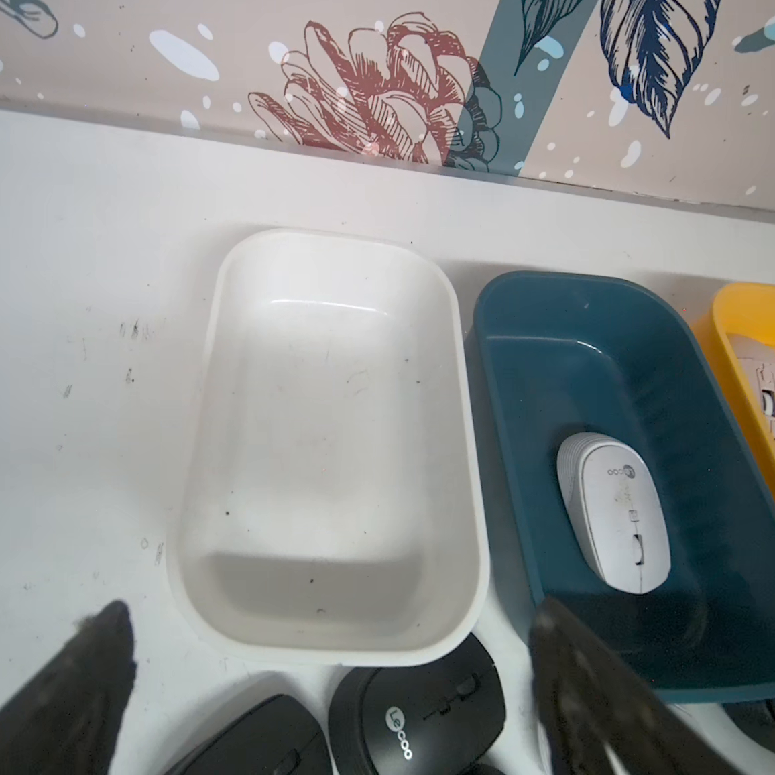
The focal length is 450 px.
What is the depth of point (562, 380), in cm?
36.5
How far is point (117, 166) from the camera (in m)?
0.419
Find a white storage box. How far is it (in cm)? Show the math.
Position in the image: (329, 544)
Endpoints: (316, 662), (364, 240)
Size in pixels = √((364 − 316)² + (662 − 240)²) = 425 px
True size ≈ 24.8 cm
Distance = focal length × true size ÷ size in pixels = 450 × 24.8 ÷ 425 = 26.3 cm
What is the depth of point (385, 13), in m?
0.402
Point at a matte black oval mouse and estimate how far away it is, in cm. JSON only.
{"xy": [271, 743], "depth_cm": 22.0}
